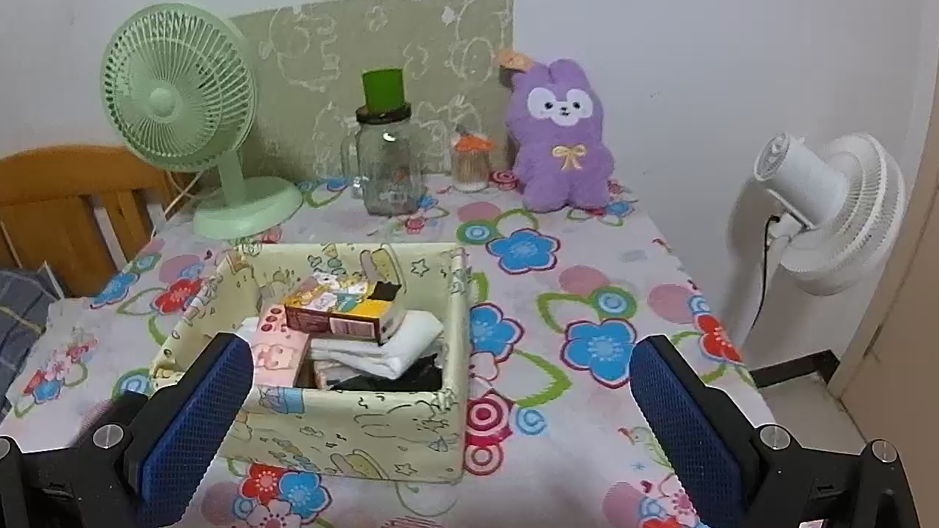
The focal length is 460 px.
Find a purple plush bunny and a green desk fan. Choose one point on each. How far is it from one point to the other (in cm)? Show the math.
Purple plush bunny: at (564, 164), depth ≈ 55.7 cm
Green desk fan: at (178, 83), depth ≈ 43.0 cm
Gap in the image plane ≈ 45.2 cm
Depth gap = 55.7 − 43.0 = 12.7 cm
Straight-line distance = √(gap in the image plane² + depth gap²) = √(45.2² + 12.7²) = 47.0 cm
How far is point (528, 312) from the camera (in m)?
0.409
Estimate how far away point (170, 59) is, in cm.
41.9
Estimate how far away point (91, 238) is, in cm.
76.0
